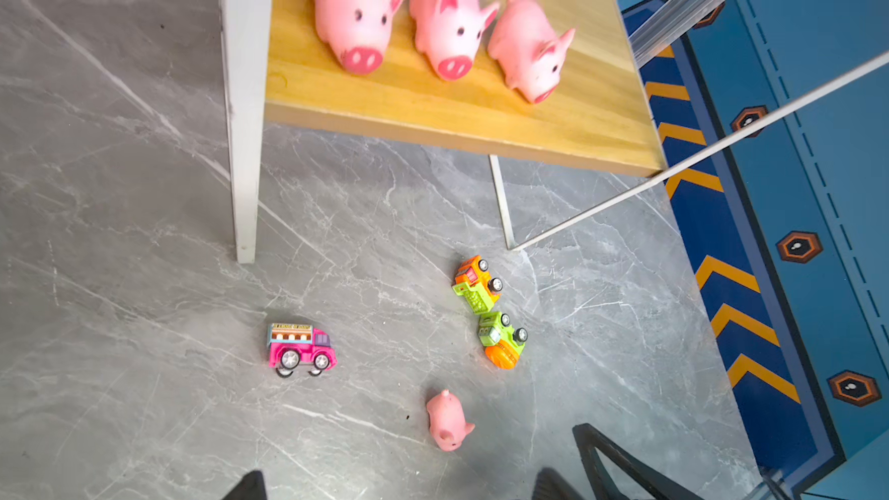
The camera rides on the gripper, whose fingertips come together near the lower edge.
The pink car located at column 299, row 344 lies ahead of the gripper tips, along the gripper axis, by 14.4 centimeters.
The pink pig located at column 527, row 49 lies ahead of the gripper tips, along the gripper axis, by 14.5 centimeters.
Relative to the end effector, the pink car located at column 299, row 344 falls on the left.
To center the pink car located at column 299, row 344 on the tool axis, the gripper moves 7.2 centimeters left and 5.2 centimeters down.
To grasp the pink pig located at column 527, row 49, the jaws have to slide right.
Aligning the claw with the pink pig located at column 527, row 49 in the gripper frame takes 6.6 centimeters right and 11.6 centimeters up.
